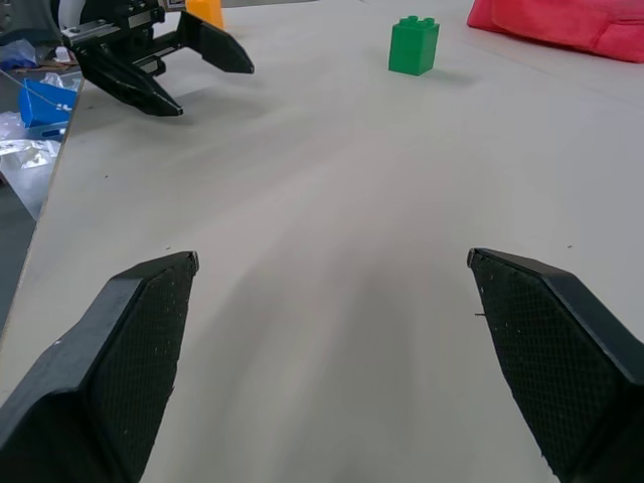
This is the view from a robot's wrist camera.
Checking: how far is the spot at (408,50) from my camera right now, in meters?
0.340 meters

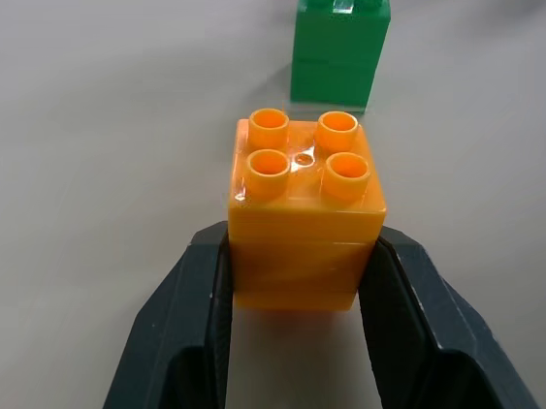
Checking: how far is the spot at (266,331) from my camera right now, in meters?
0.086 meters

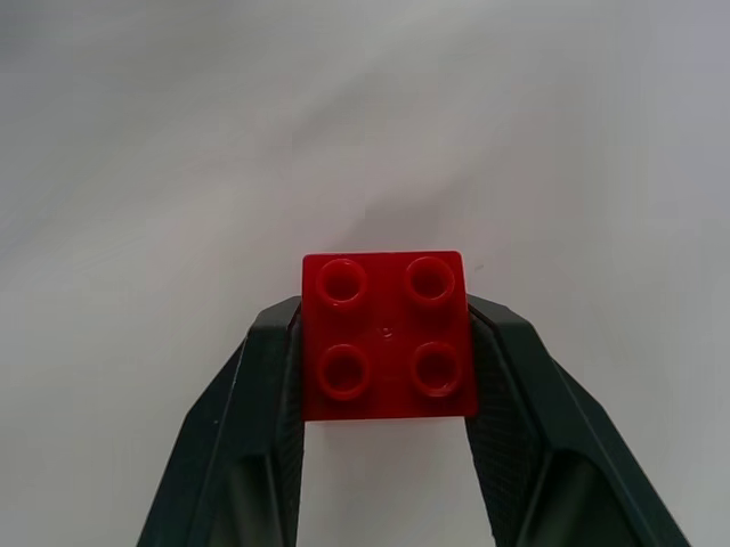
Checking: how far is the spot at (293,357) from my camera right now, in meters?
0.073 meters

